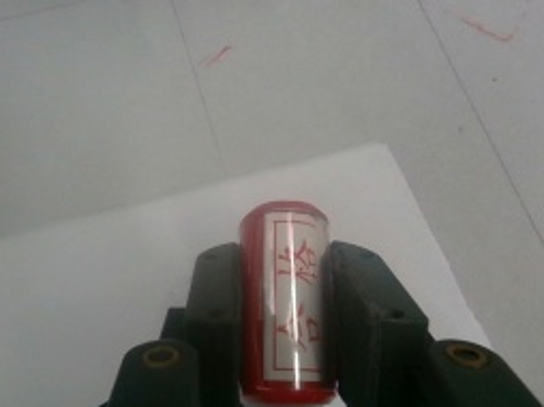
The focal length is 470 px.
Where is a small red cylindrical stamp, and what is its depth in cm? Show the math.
Location: (285, 378)
Opposite edges: (285, 202), (288, 405)
Size in the image = √((288 - 285)² + (405 - 202)²) = 203 px
Real size ≈ 4.0 cm
Distance = focal length · real size / size in the image = 470 · 4.0 / 203 = 9.3 cm
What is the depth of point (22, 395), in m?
0.13
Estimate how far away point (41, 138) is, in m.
0.16
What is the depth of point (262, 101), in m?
0.17
